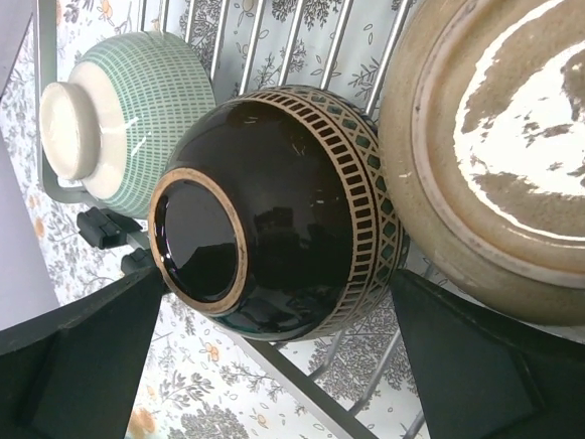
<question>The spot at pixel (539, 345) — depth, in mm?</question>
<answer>78 mm</answer>
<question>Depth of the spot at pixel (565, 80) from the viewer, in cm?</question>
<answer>6.6 cm</answer>
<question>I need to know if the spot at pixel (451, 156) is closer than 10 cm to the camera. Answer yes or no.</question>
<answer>yes</answer>
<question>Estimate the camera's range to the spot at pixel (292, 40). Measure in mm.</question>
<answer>211 mm</answer>
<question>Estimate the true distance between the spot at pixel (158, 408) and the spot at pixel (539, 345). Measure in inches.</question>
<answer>16.8 in</answer>
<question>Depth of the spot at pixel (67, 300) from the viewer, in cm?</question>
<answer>53.0 cm</answer>
